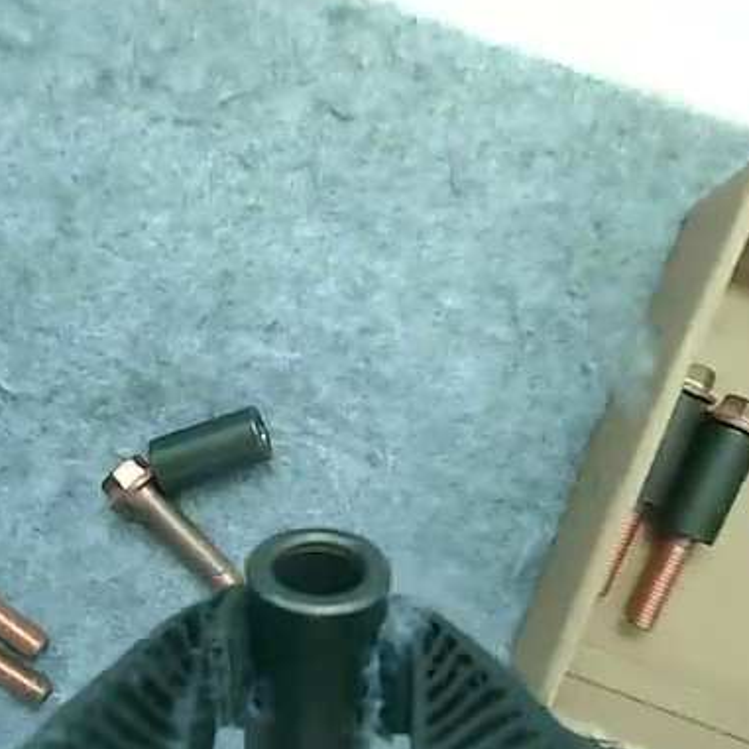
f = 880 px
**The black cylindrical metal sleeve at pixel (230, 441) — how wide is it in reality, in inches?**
0.7 inches

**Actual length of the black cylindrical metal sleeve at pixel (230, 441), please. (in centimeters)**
3.6 centimeters

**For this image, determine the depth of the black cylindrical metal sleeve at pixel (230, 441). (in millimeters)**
265 millimeters

